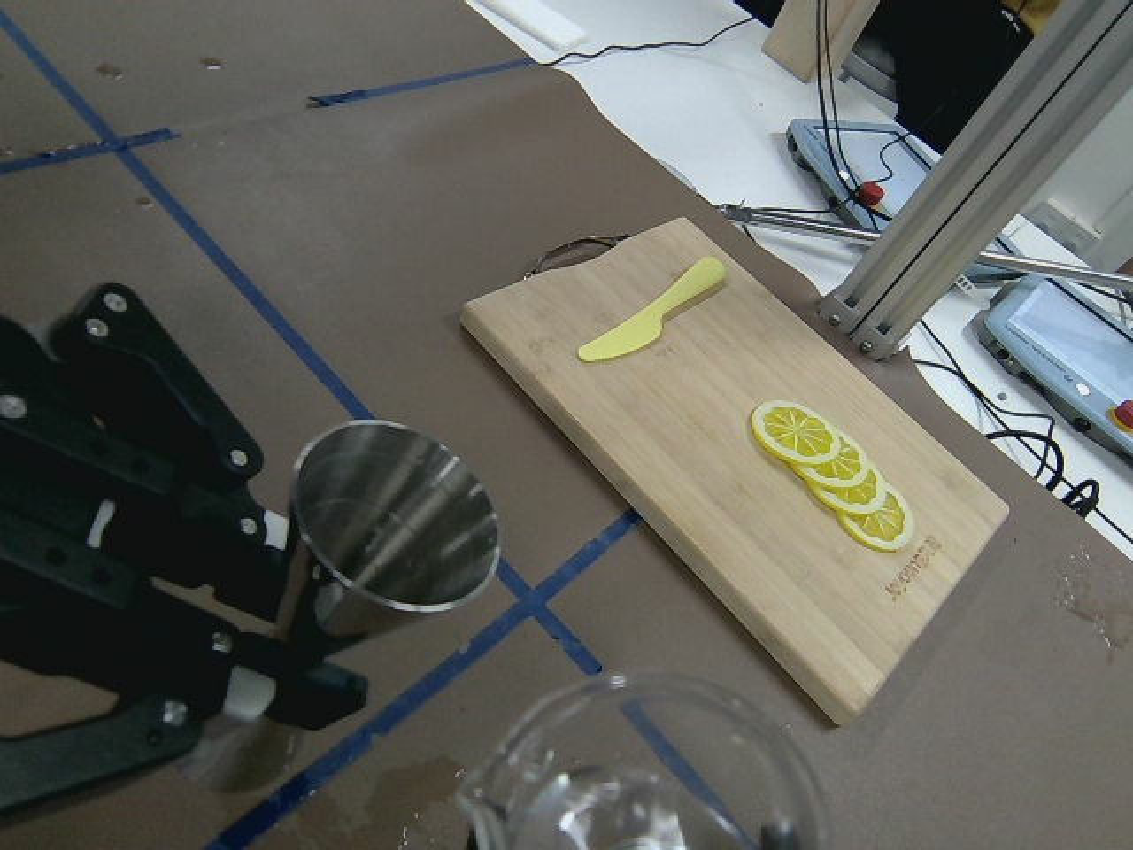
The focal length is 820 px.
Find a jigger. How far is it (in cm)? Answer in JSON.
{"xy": [395, 530], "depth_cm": 20.9}
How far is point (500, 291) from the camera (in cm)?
53.8
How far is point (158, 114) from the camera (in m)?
0.561
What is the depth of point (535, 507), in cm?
46.2
